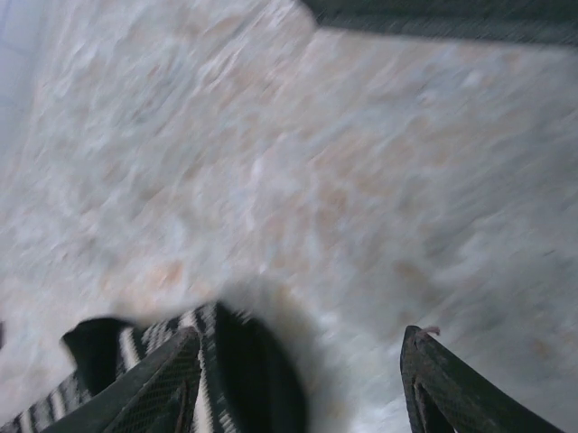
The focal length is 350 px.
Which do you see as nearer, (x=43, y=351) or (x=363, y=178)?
(x=363, y=178)

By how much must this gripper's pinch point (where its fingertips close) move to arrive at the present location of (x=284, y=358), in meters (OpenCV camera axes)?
(-0.006, 0.025, 0.053)

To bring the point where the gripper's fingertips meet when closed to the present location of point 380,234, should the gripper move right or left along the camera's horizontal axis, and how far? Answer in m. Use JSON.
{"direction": "right", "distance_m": 0.032}

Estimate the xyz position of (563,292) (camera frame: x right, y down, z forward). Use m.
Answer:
(0.079, 0.022, 0.102)

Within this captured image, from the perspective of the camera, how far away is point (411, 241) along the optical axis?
130mm

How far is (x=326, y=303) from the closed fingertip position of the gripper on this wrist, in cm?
5.2

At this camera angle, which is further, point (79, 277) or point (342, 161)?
point (79, 277)

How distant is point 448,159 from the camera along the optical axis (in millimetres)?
127

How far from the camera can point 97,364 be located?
20.2 centimetres

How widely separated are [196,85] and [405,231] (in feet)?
0.535

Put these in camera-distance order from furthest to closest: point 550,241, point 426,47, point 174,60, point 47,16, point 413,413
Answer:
point 47,16 > point 174,60 > point 426,47 > point 550,241 > point 413,413

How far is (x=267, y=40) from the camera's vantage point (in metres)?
0.191

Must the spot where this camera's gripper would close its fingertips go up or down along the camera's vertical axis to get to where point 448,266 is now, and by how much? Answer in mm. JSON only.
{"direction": "up", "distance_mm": 18}

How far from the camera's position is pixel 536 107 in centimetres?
11.3

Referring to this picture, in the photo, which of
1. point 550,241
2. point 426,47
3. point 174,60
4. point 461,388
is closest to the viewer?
point 461,388

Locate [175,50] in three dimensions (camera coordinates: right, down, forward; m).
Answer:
(-0.081, -0.115, 0.243)

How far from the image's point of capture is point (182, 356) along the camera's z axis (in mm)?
81

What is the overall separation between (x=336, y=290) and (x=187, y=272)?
0.094 m

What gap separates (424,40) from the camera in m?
0.139

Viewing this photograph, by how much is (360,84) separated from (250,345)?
121 mm

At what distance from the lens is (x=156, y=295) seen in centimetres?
21.1

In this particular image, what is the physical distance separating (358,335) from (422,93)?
97 millimetres

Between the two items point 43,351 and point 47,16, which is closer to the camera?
point 43,351

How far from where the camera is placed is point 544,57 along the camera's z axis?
11.4 centimetres

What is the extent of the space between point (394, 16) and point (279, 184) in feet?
0.281

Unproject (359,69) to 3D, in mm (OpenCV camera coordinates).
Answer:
(30, -65, 154)

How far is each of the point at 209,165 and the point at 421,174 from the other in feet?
0.392
